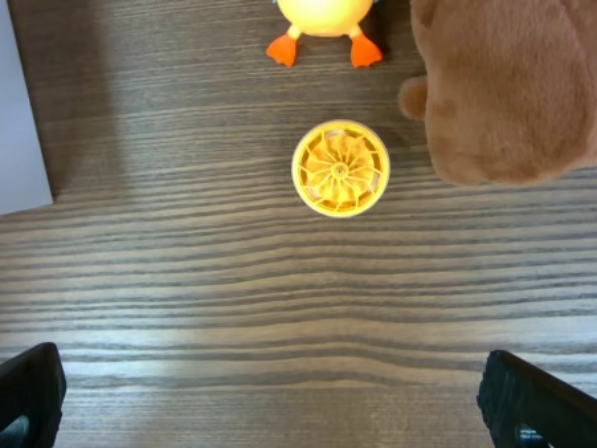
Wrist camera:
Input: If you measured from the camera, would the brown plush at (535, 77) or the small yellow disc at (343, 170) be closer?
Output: the brown plush
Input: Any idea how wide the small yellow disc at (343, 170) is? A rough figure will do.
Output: approx. 5 cm
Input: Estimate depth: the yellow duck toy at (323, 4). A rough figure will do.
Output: approx. 20 cm
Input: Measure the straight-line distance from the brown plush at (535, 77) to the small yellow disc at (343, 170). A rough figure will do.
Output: approx. 9 cm
